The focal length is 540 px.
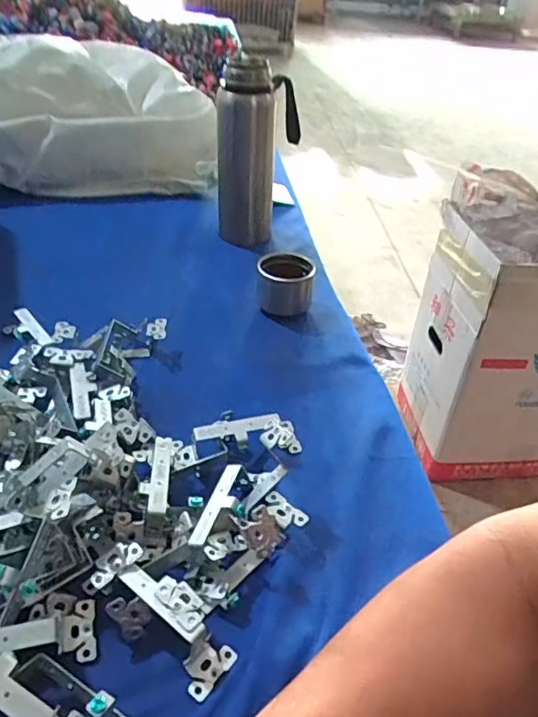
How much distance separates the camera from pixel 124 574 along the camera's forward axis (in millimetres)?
327

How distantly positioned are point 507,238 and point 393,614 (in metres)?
0.988

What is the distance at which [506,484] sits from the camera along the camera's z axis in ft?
3.899

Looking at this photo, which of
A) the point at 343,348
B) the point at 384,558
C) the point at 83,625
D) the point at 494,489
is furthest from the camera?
the point at 494,489

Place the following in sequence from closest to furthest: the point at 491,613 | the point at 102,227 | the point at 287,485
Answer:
the point at 491,613 < the point at 287,485 < the point at 102,227

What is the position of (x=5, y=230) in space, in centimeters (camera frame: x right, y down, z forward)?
(-35.6, -17.2, 73.1)

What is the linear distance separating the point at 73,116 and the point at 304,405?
0.597m

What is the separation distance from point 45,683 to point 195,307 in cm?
39.7

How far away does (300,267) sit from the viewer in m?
0.603

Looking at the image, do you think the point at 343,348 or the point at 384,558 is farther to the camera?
the point at 343,348

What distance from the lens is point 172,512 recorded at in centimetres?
38.2

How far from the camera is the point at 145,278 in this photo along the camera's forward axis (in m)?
0.686

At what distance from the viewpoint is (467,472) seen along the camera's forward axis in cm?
118.7

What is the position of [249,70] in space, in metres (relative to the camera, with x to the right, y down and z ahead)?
(-0.023, -0.327, 0.615)

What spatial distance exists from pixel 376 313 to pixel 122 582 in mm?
1649

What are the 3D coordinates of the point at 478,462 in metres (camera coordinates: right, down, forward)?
(0.451, 0.223, 1.168)

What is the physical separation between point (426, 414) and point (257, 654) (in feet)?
3.115

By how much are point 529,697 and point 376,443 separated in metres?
0.212

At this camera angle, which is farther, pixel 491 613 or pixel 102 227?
pixel 102 227

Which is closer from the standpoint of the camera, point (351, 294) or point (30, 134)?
point (30, 134)

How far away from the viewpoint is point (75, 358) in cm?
47.5

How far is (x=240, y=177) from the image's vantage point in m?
0.701

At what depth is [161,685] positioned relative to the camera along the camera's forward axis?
0.309 meters
